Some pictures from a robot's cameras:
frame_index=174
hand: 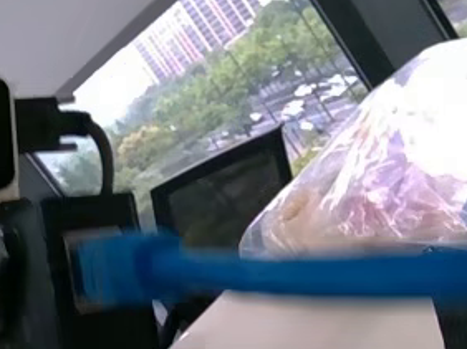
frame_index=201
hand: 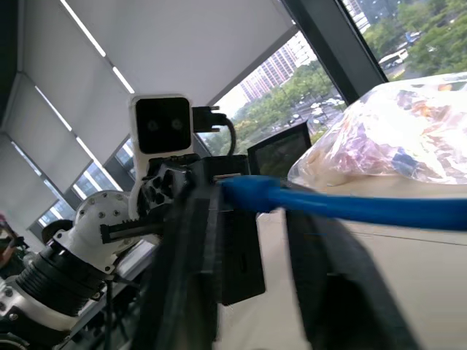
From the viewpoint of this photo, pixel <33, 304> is 0.225 m away.
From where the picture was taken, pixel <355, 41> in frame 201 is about 0.951 m away.
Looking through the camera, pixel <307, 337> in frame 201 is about 0.072 m away.
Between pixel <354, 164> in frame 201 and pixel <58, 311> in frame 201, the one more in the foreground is pixel <58, 311> in frame 201.
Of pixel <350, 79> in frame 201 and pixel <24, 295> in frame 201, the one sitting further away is pixel <350, 79> in frame 201.
